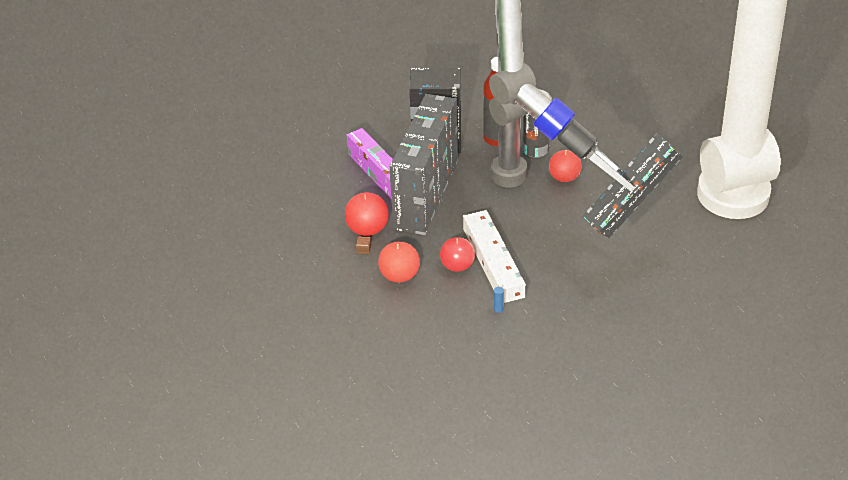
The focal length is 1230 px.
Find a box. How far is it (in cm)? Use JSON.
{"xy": [642, 182], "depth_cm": 202.2}
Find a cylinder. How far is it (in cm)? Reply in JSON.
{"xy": [498, 299], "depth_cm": 210.9}
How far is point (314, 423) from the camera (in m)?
1.972
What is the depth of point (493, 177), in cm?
236.7
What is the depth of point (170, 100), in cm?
260.3
